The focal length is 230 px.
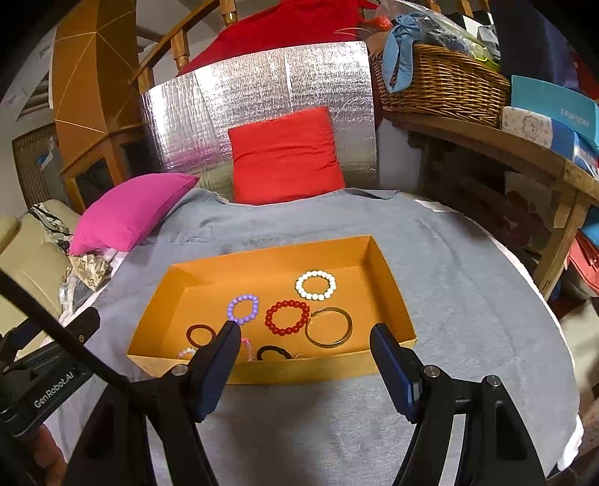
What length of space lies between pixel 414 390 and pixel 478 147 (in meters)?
0.57

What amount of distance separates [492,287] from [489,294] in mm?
24

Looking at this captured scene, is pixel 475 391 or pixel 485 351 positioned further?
pixel 485 351

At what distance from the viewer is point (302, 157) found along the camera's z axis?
0.77 meters

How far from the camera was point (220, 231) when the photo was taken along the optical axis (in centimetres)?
57.0

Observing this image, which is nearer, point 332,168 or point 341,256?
point 341,256

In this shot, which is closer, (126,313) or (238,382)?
(238,382)

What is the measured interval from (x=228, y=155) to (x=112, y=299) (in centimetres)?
74.9

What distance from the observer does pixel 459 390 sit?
61 mm

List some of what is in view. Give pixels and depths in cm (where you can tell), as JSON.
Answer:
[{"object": "pink cushion", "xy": [131, 210], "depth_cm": 46.3}, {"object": "wicker basket", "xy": [441, 85]}, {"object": "brown hair tie", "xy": [198, 334]}, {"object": "open orange box", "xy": [388, 280], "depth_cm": 28.9}, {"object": "red bead bracelet", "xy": [287, 316]}, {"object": "purple bead bracelet", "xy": [243, 310]}]

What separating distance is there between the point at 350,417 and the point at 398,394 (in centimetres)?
17.6

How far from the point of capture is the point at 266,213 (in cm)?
62.7

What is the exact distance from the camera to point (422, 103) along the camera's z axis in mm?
455

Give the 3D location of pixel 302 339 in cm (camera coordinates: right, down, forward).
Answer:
(-0.1, 9.9, 29.1)

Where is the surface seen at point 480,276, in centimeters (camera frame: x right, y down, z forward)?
(32.1, 2.4, 32.7)

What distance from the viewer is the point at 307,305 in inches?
13.06

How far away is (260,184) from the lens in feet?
2.52

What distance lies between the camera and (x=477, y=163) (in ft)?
2.16
